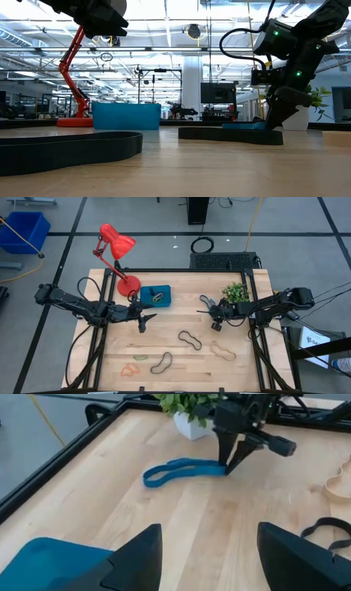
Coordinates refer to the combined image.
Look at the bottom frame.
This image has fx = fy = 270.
Query: Is the spot at pixel (126, 423) further away from the camera than the spot at pixel (345, 507)? Yes or no?
Result: yes
Query: Checking: how far is the spot at pixel (218, 555) from my camera right now? No need to be exact.
Result: 352 mm
Query: How far into the scene is the spot at pixel (93, 479), counting from the camera? No need to be exact.
Result: 489 mm
Query: Quick one: depth of the spot at pixel (21, 448)? No need to be exact.
Result: 2237 mm
Query: Which has the larger depth value, the spot at pixel (129, 394) or the spot at pixel (68, 467)?
Result: the spot at pixel (129, 394)
Query: Now find how far the spot at pixel (21, 448) is from the spot at pixel (345, 507). No need to be exact.
Result: 2436 mm
